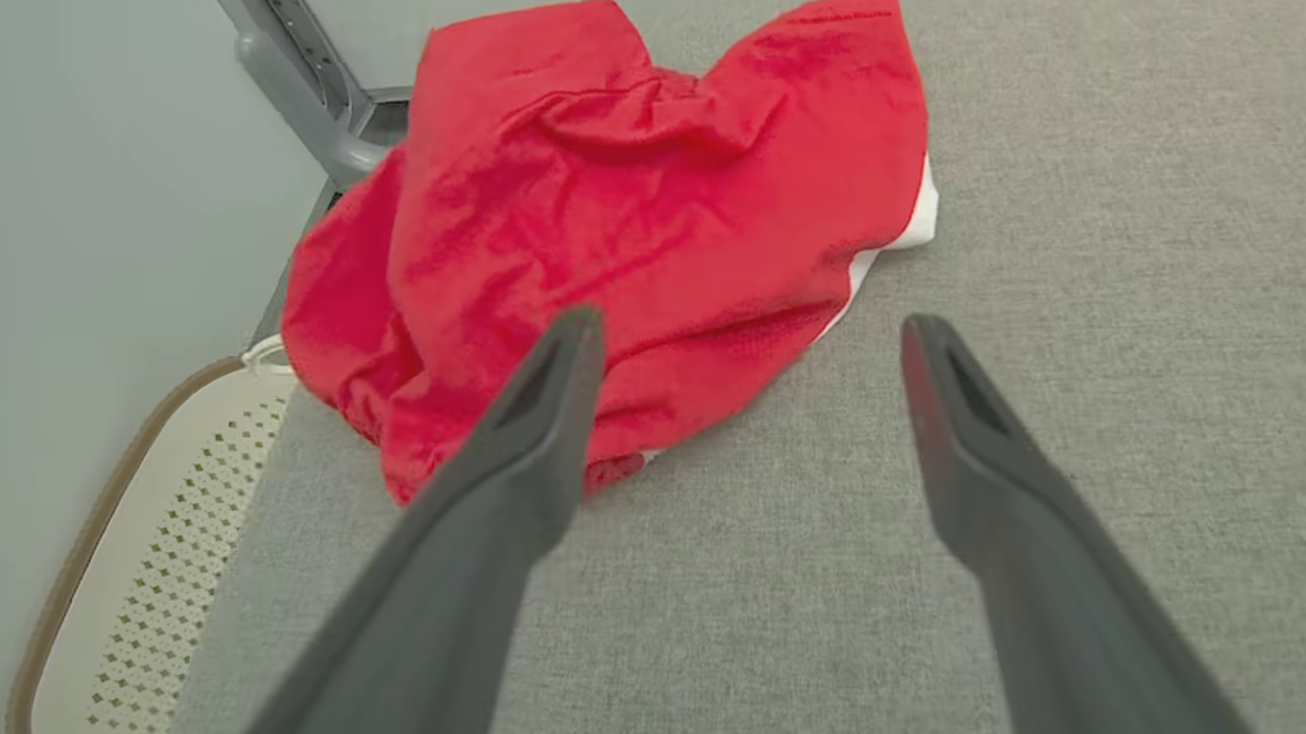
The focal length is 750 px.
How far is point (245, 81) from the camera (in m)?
0.686
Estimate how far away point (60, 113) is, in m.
0.497
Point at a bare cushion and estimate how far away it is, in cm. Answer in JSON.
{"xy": [1277, 306], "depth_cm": 23.9}
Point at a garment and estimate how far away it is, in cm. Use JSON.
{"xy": [638, 198], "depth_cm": 27.7}
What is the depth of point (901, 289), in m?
0.263
